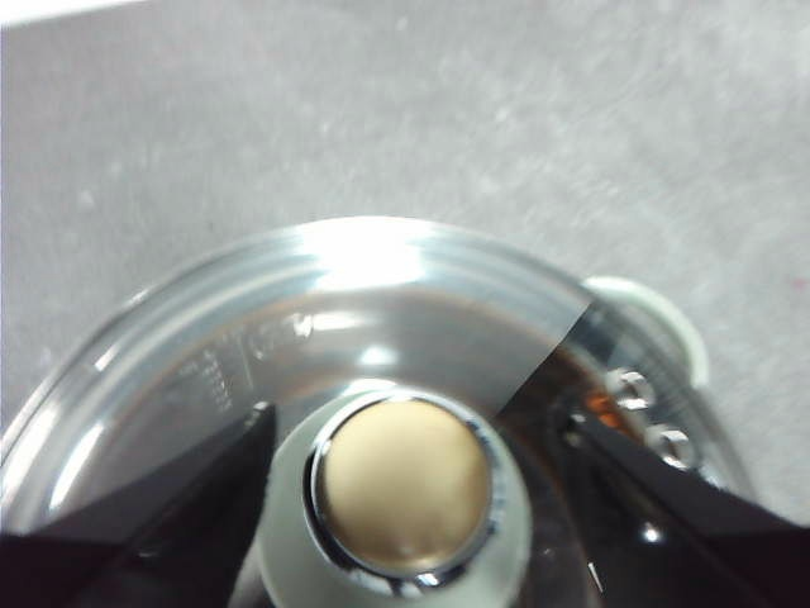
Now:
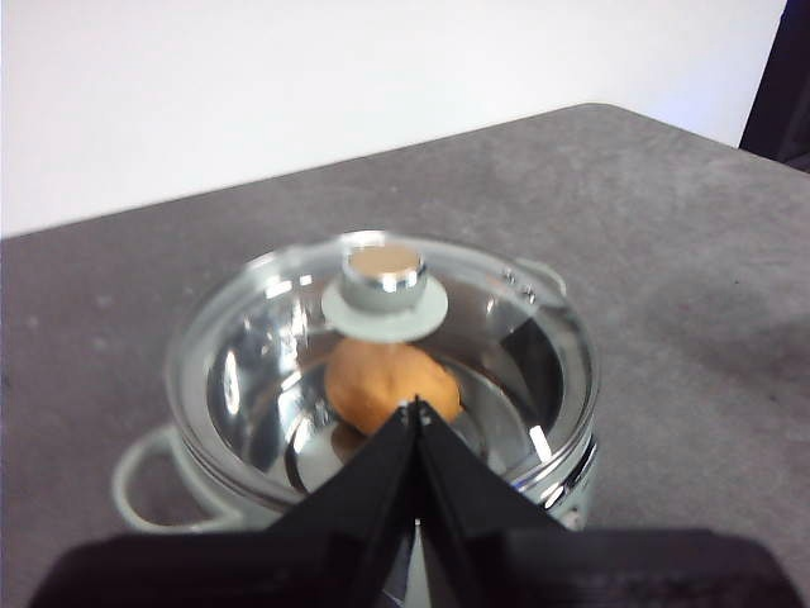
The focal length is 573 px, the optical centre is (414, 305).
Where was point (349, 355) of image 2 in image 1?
hidden
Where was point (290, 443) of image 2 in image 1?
hidden
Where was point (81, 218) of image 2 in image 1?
out of view
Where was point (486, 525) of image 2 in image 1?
on the gripper
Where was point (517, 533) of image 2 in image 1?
on the gripper
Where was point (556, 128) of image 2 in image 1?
out of view
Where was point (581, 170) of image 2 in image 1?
[671, 15]
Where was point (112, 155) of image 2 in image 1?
out of view
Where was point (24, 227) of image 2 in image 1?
out of view
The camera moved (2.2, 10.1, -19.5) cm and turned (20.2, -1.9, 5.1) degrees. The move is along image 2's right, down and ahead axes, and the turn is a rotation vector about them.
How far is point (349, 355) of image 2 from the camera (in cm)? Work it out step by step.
In image 1: hidden, so can't triangulate
Estimated depth ≈ 37.9 cm
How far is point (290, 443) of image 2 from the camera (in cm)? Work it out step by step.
In image 1: hidden, so can't triangulate
Estimated depth ≈ 39.9 cm
